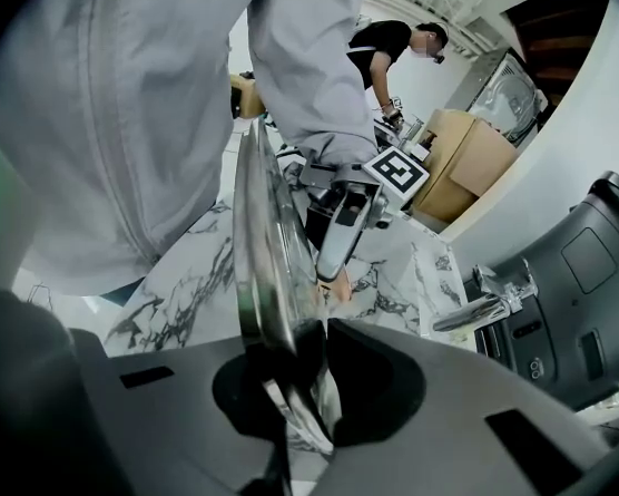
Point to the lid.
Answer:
(262, 272)

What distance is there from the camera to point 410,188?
0.545 feet

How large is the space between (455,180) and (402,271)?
512mm

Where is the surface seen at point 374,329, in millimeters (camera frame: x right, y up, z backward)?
(37, -48, -89)

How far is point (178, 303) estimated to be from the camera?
0.141m

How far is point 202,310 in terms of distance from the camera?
210 mm

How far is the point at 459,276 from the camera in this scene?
0.285 meters

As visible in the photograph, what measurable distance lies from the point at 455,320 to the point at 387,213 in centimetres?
20.2

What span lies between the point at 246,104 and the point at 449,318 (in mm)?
2382

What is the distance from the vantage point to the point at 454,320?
0.200 m

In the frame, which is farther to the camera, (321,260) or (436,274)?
(436,274)

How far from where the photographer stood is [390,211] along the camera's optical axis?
0.695 ft

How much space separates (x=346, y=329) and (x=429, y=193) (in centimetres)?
77.8

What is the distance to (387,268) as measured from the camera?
0.411 meters

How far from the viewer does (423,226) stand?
0.343 meters

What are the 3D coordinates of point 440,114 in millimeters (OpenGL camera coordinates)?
(684, 704, -577)

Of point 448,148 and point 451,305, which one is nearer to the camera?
point 451,305

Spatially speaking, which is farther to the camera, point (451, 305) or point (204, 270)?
point (451, 305)
